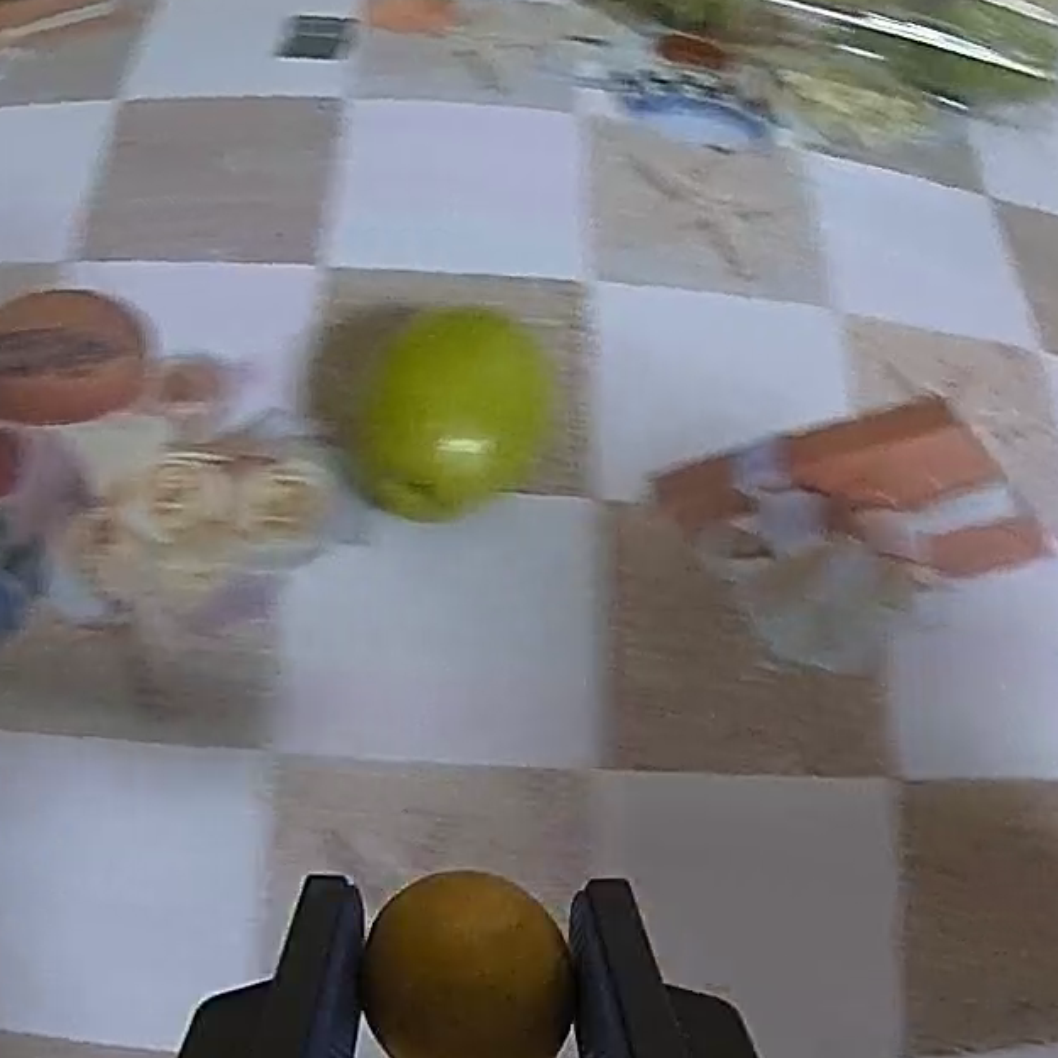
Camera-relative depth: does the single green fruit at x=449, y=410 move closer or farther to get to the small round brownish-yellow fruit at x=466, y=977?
closer
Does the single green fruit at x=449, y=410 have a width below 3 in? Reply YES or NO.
YES
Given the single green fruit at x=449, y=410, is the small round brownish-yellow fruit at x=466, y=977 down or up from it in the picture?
down
